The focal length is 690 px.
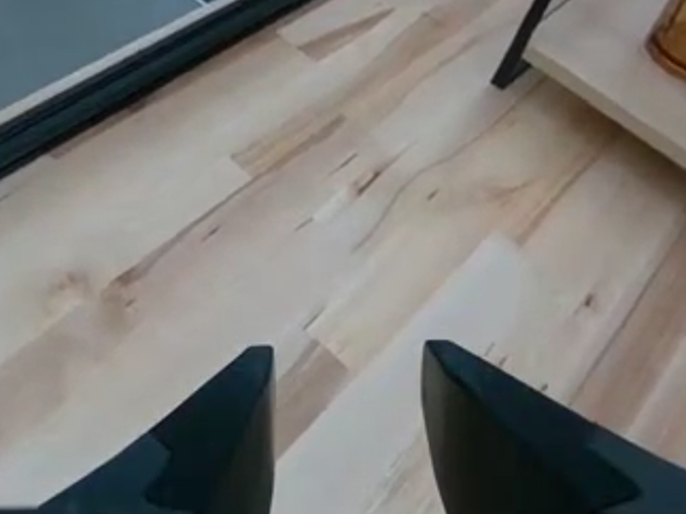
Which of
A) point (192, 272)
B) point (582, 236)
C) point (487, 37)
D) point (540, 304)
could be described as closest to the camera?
point (192, 272)

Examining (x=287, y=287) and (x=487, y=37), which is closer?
(x=287, y=287)

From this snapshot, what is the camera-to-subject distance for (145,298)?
370 mm

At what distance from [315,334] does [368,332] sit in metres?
0.031

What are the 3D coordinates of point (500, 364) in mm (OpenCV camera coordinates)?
(89, 62, 407)

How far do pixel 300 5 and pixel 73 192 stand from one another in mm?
253

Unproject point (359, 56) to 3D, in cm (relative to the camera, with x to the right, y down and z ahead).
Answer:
(1.2, -15.4, 52.9)

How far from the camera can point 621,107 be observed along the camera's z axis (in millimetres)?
497

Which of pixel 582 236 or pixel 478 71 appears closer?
pixel 582 236

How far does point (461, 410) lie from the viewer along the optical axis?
89 mm

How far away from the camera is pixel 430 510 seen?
1.138 feet

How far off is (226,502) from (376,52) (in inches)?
19.95

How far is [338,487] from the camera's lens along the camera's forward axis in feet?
1.119

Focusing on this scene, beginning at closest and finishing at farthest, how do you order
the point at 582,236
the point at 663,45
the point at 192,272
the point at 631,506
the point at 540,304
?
the point at 631,506 → the point at 192,272 → the point at 540,304 → the point at 582,236 → the point at 663,45

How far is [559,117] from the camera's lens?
54.5 centimetres

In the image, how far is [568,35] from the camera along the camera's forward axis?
53.0 cm

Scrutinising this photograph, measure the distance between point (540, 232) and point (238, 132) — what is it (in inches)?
8.35

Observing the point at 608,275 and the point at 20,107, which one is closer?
the point at 20,107

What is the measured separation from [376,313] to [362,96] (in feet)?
0.590

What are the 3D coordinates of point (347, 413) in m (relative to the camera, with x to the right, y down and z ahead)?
(0.001, 0.082, 0.364)

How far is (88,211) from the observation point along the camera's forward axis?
39.0 centimetres

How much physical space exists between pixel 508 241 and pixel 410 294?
3.43 inches

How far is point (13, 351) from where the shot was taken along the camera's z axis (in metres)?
0.334
